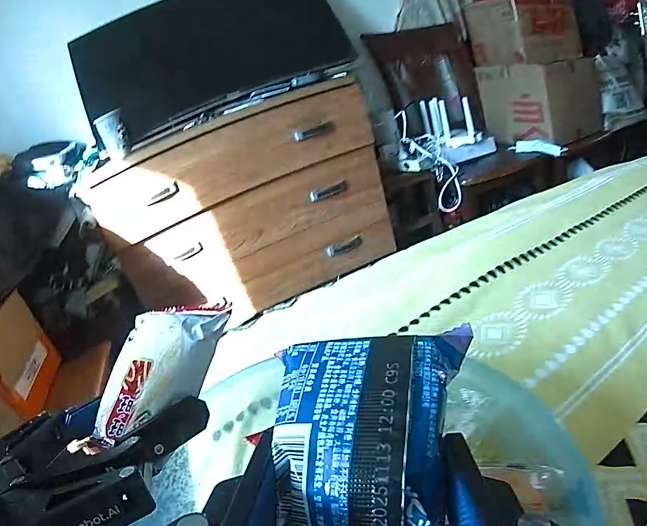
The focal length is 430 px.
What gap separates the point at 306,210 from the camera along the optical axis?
116.3 centimetres

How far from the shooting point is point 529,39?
1.228 meters

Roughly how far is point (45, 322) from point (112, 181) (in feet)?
1.279

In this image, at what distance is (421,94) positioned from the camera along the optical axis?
1490 mm

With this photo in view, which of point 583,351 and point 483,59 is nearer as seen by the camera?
point 583,351

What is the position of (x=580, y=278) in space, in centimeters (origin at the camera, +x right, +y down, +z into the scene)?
(35.6, 0.9, 52.2)

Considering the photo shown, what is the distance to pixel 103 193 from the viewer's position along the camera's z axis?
3.102ft

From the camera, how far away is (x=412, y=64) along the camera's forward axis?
1.457 meters

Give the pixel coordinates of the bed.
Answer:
[608,261]

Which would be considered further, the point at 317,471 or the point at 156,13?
the point at 156,13

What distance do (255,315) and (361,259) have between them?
0.354m

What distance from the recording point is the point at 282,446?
0.334ft

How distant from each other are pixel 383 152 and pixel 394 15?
1.939 ft

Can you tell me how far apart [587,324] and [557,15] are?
1405 millimetres

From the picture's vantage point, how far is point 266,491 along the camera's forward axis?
0.089 m

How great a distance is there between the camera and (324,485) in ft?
0.305

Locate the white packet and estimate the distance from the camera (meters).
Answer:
[154,366], 0.177 meters

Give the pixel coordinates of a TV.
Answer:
(210, 59)

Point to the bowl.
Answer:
(538, 422)

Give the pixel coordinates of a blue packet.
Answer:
(364, 429)

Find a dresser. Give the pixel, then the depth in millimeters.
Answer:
(252, 198), 1095 millimeters

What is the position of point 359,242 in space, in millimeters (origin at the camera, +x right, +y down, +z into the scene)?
(103, -61, 1255)

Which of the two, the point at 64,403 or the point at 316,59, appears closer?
the point at 64,403
